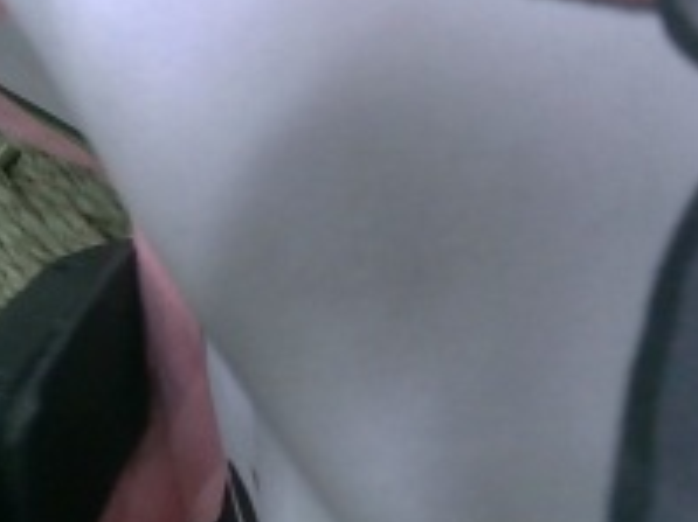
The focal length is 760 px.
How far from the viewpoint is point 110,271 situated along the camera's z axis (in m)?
0.09

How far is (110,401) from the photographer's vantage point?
3.20 inches

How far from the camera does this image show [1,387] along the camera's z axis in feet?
0.21

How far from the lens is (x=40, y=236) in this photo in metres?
0.12

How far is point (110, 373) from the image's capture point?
0.08 metres

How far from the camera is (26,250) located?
0.12 m

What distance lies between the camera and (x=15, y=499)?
0.06 meters

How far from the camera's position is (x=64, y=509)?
0.229 ft

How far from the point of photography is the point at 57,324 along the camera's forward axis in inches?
2.96
